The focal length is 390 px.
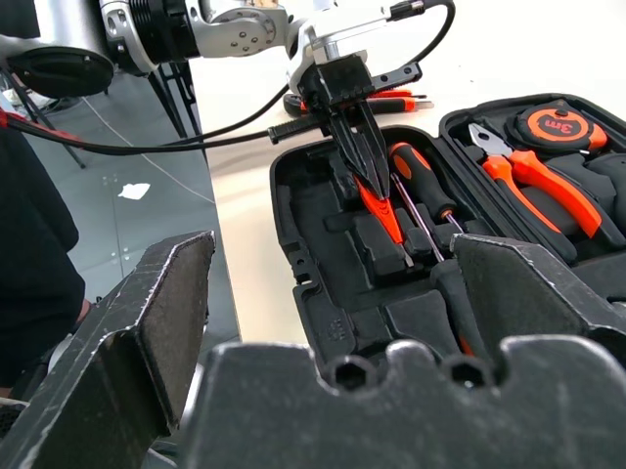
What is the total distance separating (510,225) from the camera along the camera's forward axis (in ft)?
0.82

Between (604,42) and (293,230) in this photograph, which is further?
(604,42)

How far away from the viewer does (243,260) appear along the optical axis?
28.7cm

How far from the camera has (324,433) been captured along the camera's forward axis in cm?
4.2

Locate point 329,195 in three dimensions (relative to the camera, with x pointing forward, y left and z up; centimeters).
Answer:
(31.2, -1.6, 3.0)

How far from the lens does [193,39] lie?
0.29 m

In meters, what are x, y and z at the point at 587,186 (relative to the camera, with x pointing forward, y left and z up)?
(0.269, -0.195, 0.032)

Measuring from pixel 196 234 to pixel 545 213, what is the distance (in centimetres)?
25.4

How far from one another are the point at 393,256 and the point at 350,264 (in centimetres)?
3.2

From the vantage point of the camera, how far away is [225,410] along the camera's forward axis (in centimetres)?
4.4

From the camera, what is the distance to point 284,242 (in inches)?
10.04

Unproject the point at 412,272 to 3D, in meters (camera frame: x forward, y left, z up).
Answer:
(0.248, -0.066, -0.025)

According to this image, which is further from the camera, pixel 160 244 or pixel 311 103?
pixel 311 103

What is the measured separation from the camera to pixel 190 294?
81 millimetres

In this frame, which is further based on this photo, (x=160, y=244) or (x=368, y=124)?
(x=368, y=124)

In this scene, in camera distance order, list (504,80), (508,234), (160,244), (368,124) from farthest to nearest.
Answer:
(504,80) → (368,124) → (508,234) → (160,244)

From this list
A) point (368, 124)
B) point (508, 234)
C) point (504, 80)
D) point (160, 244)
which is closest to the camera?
point (160, 244)

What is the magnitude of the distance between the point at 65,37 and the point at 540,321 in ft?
1.05

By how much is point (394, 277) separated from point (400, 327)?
0.04 meters

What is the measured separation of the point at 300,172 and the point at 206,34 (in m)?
0.13

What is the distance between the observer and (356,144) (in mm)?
284

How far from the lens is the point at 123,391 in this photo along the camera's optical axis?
6.0 centimetres
